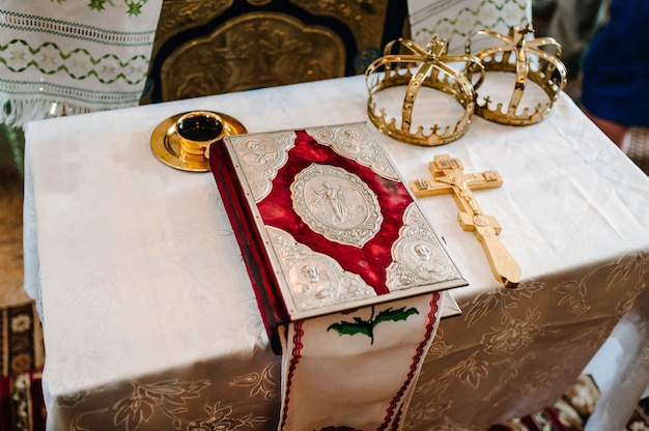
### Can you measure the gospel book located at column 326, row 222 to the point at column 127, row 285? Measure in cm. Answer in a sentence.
The gospel book located at column 326, row 222 and the point at column 127, row 285 sit about 29 centimetres from each other.

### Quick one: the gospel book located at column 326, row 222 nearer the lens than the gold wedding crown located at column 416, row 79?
yes

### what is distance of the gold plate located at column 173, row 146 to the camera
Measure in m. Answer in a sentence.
The gold plate located at column 173, row 146 lies at roughly 1.47 metres from the camera.

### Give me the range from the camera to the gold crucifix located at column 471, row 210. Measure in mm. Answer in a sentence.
The camera is separated from the gold crucifix located at column 471, row 210 by 1413 millimetres.

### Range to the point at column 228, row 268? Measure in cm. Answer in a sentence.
Measured from the camera, the point at column 228, row 268 is 131 centimetres away.

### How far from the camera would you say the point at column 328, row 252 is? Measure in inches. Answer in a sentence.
The camera sees the point at column 328, row 252 at a depth of 49 inches.

